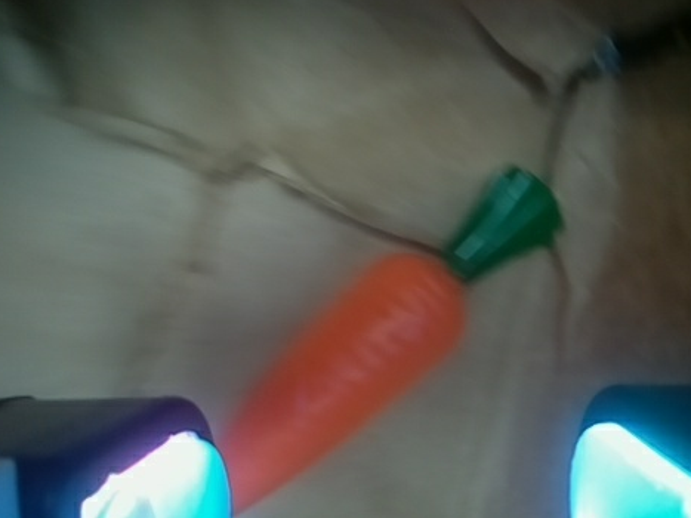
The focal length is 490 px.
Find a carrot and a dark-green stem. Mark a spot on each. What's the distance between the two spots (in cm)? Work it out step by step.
Carrot: at (370, 355), depth ≈ 12.1 cm
Dark-green stem: at (506, 219), depth ≈ 12.8 cm
Gap across the image ≈ 4.9 cm
Depth gap = 12.8 - 12.1 = 0.7 cm
Straight-line distance = √(gap across the image² + depth gap²) = √(4.9² + 0.7²) = 4.9 cm
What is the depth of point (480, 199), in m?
0.131
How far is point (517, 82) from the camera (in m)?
0.133
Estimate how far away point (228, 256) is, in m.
0.126
